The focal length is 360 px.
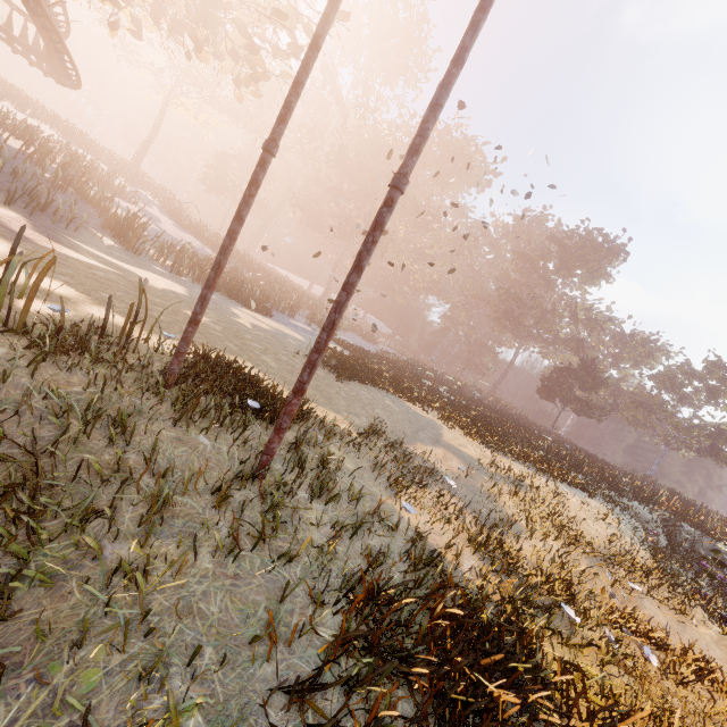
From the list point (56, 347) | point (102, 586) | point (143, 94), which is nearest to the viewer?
point (102, 586)

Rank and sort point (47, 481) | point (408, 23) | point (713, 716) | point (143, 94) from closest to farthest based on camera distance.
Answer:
point (47, 481) < point (713, 716) < point (408, 23) < point (143, 94)

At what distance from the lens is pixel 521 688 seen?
11.1 ft

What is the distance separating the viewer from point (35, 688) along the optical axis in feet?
6.71

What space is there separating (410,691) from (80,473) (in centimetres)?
339

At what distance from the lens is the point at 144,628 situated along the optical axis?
2455mm

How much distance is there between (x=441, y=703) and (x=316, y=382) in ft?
28.7

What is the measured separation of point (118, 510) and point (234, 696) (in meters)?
1.79

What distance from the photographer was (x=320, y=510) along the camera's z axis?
14.9ft

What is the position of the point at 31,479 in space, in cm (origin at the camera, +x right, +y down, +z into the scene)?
(-271, 95, 296)

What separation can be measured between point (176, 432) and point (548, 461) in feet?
48.4

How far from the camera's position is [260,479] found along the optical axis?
4.03 meters

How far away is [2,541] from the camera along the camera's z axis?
8.09 ft

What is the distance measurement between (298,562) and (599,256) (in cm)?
5476

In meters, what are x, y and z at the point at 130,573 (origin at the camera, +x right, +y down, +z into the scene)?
(-1.70, 1.52, 2.64)

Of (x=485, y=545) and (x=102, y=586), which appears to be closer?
(x=102, y=586)

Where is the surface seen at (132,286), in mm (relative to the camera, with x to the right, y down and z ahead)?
(-7045, -2337, 11078)

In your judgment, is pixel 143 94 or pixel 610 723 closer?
pixel 610 723

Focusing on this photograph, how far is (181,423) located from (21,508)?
1756mm

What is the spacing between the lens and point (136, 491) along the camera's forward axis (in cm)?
338

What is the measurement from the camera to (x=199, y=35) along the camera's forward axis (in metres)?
13.2

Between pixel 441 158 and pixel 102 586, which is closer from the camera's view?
pixel 102 586

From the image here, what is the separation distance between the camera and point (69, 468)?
338 centimetres
